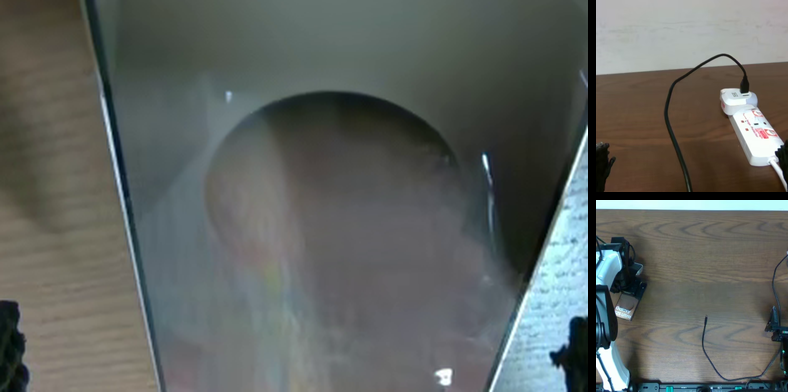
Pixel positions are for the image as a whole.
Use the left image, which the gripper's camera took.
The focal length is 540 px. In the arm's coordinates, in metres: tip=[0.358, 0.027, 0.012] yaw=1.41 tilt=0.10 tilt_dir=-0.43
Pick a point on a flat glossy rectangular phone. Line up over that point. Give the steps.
Flat glossy rectangular phone: pixel (353, 189)
Going straight down, the gripper lands at: (306, 281)
Gap right in the picture ≈ 0.008 m
Gap up in the picture ≈ 0.024 m
Picture right, in the arm's axes = (cos(yaw), sin(yaw)) = (cos(1.41), sin(1.41)) = (0.160, 0.987)
Picture up, in the arm's axes = (-sin(yaw), cos(yaw)) = (-0.987, 0.160)
Move = gap right × picture right + gap up × picture up = 0.008 × (0.160, 0.987) + 0.024 × (-0.987, 0.160) = (-0.022, 0.012) m
Goal = tip + move = (0.358, 0.027) + (-0.022, 0.012) = (0.336, 0.039) m
Length of the move = √((-0.022)² + 0.012²) = 0.025 m
Lined up to begin with (within 0.02 m)? 0.025 ≥ 0.02, so no
